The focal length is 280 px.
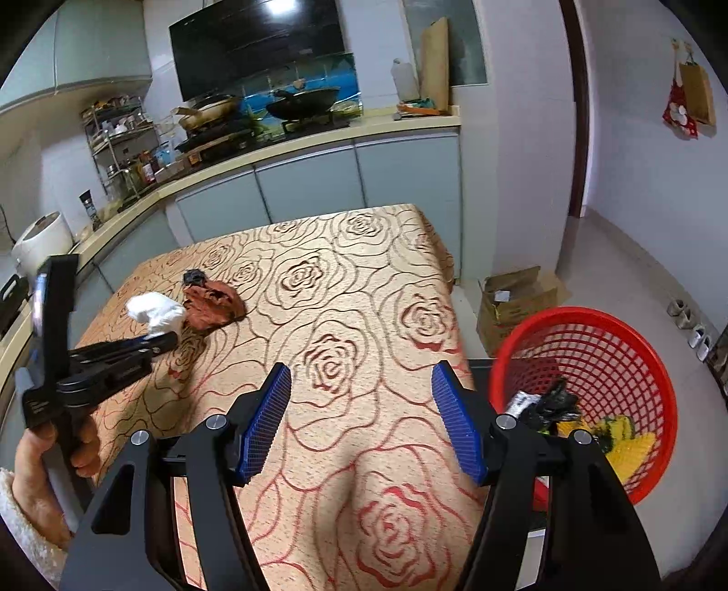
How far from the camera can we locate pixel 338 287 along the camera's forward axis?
31.1cm

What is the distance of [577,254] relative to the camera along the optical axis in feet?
4.351

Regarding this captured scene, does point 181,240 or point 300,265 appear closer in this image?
point 300,265

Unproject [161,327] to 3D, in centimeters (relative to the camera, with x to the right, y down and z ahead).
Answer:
(-19.2, 2.7, 21.9)

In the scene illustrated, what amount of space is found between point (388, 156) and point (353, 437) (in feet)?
3.060

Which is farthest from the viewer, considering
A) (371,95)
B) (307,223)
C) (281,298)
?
(371,95)

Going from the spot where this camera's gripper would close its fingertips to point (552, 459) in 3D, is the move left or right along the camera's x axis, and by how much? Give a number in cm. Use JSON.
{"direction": "right", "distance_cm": 5.5}

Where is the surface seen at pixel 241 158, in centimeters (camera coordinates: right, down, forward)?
(-42.5, -49.7, 83.6)

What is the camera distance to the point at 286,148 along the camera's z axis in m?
0.840

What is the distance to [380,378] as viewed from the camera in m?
0.213

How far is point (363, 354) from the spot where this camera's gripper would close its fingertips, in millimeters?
105

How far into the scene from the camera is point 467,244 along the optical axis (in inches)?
42.54

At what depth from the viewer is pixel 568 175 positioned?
673 mm

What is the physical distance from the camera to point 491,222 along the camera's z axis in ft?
2.734

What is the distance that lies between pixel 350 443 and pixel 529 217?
90.6 centimetres

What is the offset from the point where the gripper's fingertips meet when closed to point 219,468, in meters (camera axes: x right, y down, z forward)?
(-0.038, 0.008, -0.073)

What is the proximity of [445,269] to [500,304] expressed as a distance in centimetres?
42.9

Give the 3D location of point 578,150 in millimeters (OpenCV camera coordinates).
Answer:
(1572, -1075, 1347)

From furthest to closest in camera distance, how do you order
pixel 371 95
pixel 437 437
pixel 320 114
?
pixel 371 95
pixel 320 114
pixel 437 437

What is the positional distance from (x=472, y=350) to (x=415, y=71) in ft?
4.378

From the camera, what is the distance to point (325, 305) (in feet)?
0.958

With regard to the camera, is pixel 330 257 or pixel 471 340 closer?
pixel 330 257

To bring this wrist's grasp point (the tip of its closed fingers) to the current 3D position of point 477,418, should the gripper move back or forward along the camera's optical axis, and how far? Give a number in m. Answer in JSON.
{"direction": "back", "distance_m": 0.050}

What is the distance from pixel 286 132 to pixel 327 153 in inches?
14.10

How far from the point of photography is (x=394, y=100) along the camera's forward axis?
3.887 feet

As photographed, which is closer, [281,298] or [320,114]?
[281,298]

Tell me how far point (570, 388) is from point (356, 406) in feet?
0.915
